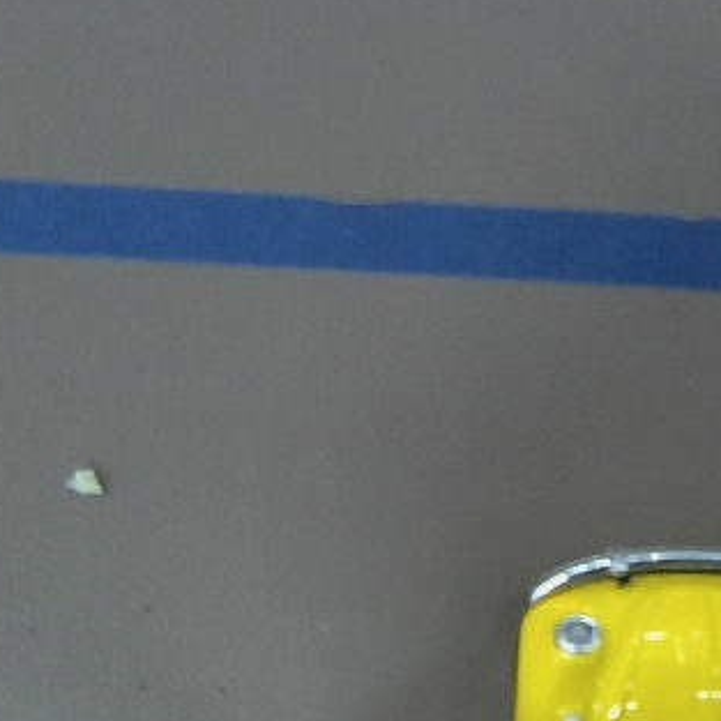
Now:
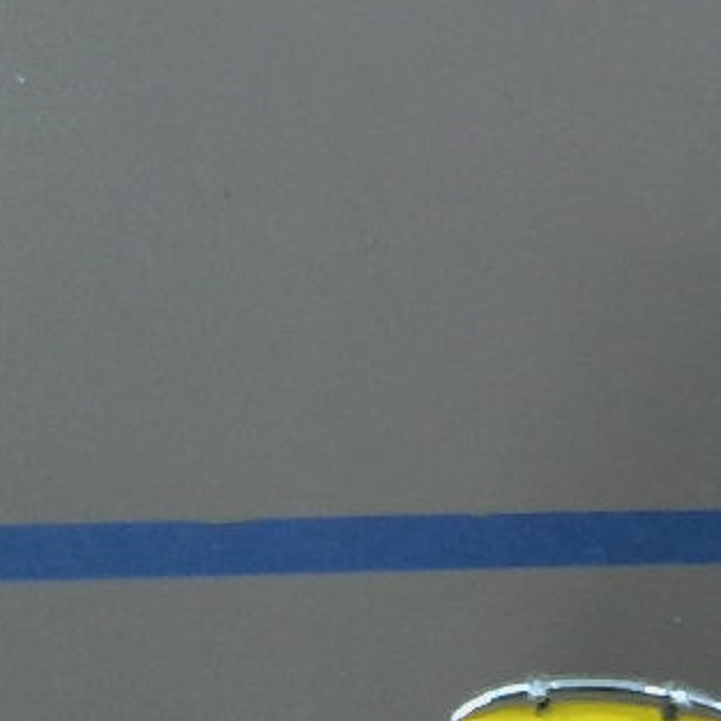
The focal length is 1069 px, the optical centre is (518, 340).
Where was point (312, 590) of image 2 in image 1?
[468, 298]
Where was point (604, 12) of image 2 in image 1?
out of view
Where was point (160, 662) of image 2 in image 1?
[277, 371]
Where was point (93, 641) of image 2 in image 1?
[194, 339]
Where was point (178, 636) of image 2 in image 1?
[300, 342]
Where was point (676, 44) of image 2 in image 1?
out of view
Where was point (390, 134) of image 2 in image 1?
out of view
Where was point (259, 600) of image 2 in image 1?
[401, 304]
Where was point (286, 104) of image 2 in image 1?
out of view
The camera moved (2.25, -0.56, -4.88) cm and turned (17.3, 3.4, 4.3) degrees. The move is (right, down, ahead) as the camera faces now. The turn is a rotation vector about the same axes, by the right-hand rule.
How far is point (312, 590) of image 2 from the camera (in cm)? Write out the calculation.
Same point in image 1: (468, 298)
Lens distortion: small
Without the rotation = (468, 298) rotated by (-17.3, -3.4, -4.3) degrees = (410, 634)
Shift in x = 410 − 312 = 98 px
Pixels from centre = 410 − 518 = -108 px
Depth = (focal length × move right − pixels from centre × move ahead) ÷ shift = (1069 × 2.25 − (-108) × (-4.88)) ÷ 98 = (2405.25 − 527.04) ÷ 98 = 1878.21 ÷ 98 = 19.2 cm
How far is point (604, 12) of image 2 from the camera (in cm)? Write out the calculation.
Same point in image 1: out of view, so can't triangulate
Depth ≈ 22.4 cm
